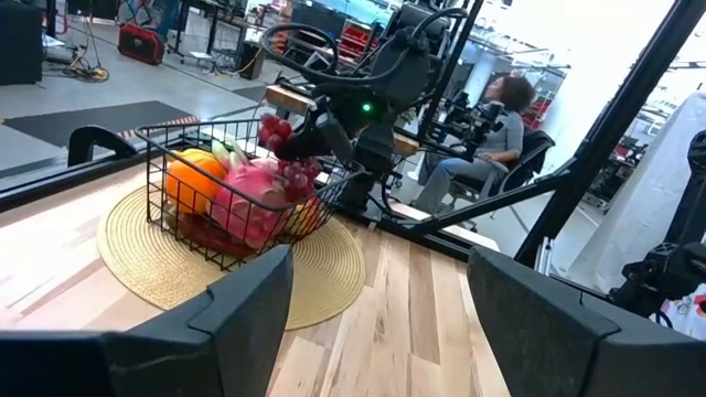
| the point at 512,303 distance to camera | 83 mm. |
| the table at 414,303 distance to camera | 528 mm. |
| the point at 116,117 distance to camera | 2795 mm. |
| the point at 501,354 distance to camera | 88 mm. |
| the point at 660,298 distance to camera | 672 mm. |
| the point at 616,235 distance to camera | 2514 mm. |
